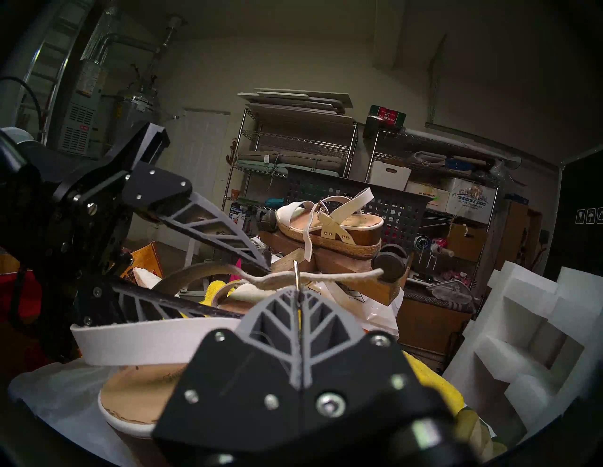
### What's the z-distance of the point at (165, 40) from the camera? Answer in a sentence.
That's 2.68 meters.

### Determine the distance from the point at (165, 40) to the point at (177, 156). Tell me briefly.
About 1.69 meters.

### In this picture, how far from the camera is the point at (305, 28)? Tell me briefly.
Close to 2.47 meters.

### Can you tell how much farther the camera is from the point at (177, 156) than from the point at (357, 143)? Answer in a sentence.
That's about 0.72 meters.

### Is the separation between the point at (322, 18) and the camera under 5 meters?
Yes.

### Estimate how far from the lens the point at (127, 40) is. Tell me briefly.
2.19 meters from the camera.

